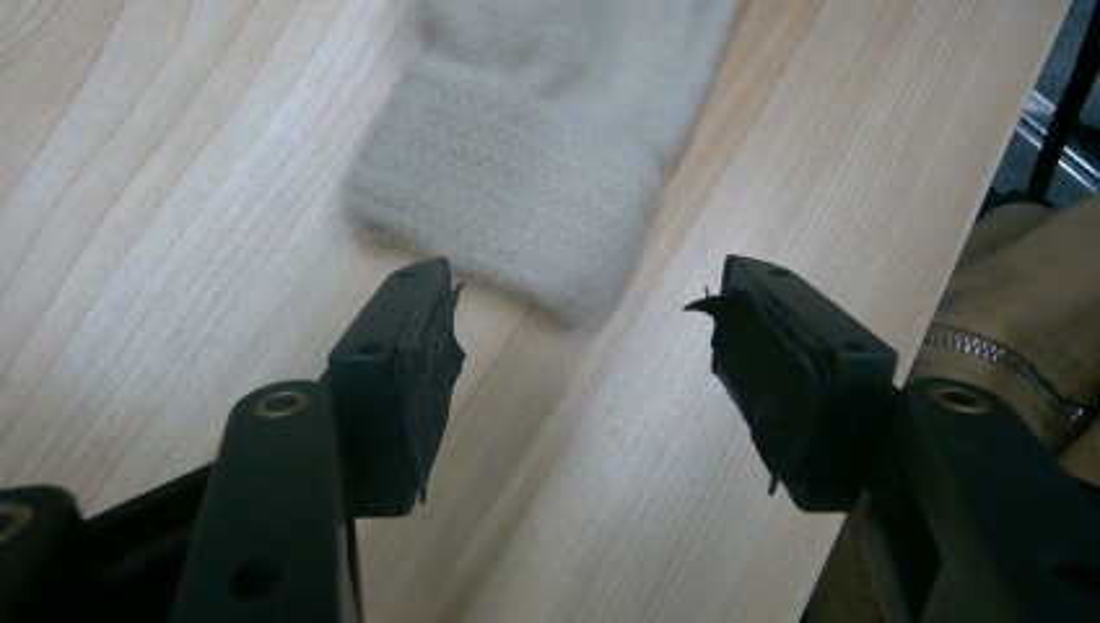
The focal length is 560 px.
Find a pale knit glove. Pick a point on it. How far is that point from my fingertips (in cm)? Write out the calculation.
Where the fingertips would meet: at (601, 343), depth ≈ 11.2 cm
Pale knit glove: at (533, 125), depth ≈ 14.7 cm
Forward = object depth − fingertip depth = 14.7 − 11.2 = 3.5 cm
Right of the fingertips ≈ -1.4 cm
Down from the fingertips ≈ -5.5 cm
Distance = √(forward² + right² + down²) = √(3.5² + (-1.4)² + (-5.5)²) = 6.7 cm
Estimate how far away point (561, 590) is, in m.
0.144
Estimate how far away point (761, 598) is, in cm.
15.2
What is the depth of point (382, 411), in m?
0.076
